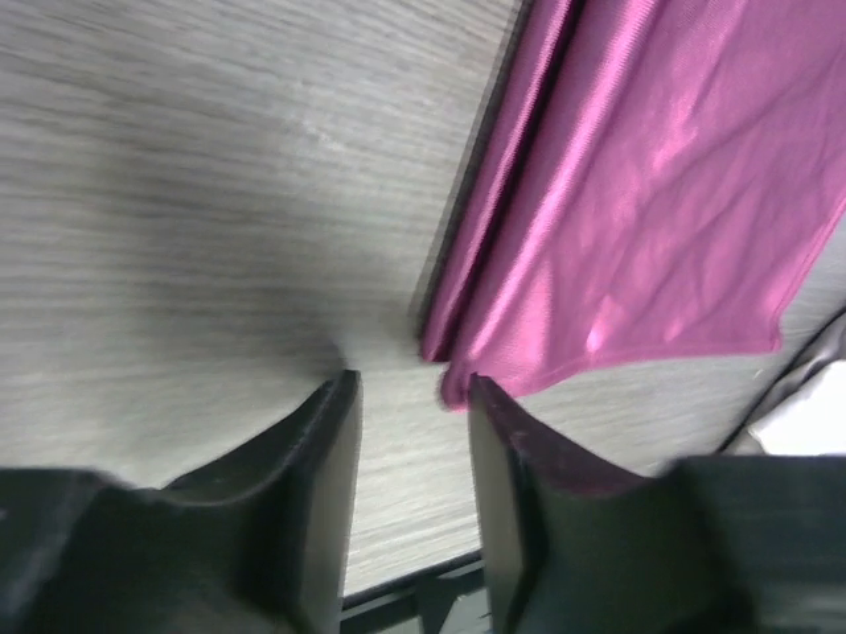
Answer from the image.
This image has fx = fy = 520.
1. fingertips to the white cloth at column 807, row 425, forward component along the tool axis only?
Around 10.6 centimeters forward.
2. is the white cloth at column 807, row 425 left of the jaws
No
